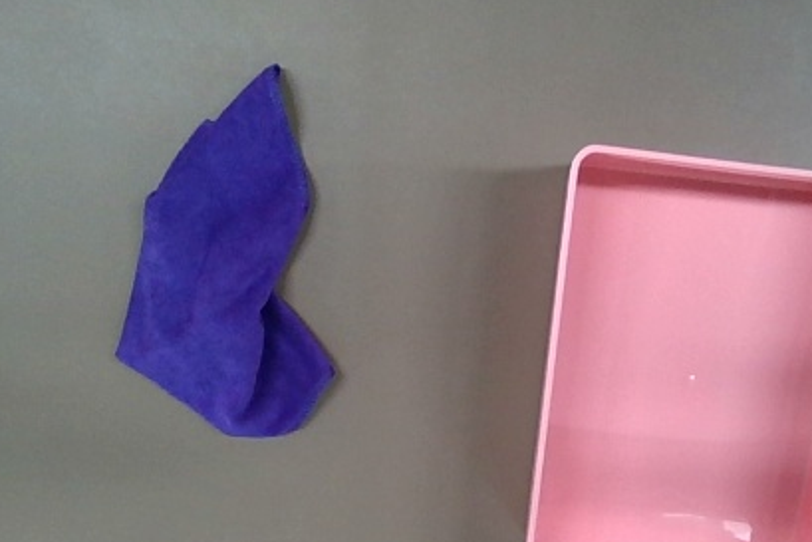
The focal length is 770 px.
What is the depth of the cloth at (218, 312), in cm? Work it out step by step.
Real span ~ 21.9 cm
Endpoints: (195, 132), (235, 435)
Span in the image = sqrt((235 - 195)**2 + (435 - 132)**2) = 306 px
Depth = focal length * real span / span in the image = 770 * 21.9 / 306 = 55.1 cm
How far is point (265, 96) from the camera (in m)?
0.518
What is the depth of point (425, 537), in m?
0.620
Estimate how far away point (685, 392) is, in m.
0.593
